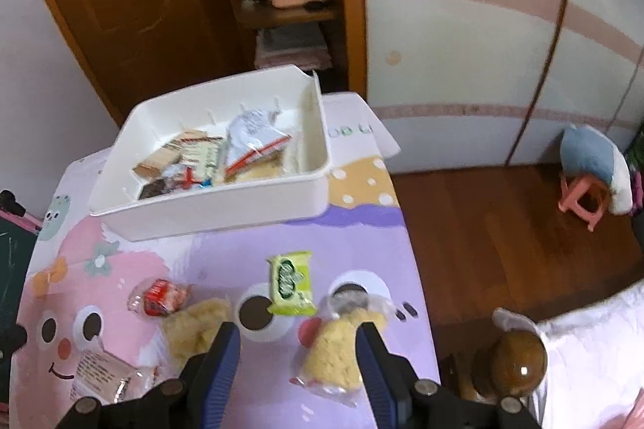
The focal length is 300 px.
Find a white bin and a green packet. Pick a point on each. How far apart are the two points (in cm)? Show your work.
White bin: pixel (207, 106), depth ≈ 45.3 cm
Green packet: pixel (289, 277), depth ≈ 31.5 cm
Offset in the image plane ≈ 30.9 cm
Depth offset = 45.3 - 31.5 = 13.8 cm
Straight-line distance = sqrt(offset in the image plane^2 + depth offset^2) = sqrt(30.9^2 + 13.8^2) = 33.8 cm
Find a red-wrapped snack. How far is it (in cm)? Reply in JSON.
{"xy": [158, 297], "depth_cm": 30.8}
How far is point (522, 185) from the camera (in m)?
1.119
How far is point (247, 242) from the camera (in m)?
0.362
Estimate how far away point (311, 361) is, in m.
0.260
